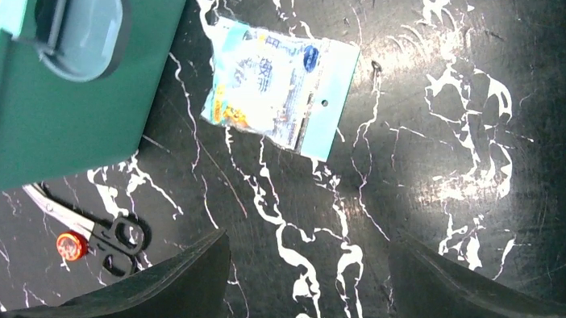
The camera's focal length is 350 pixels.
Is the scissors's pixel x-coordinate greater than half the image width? No.
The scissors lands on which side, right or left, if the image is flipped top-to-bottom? Left.
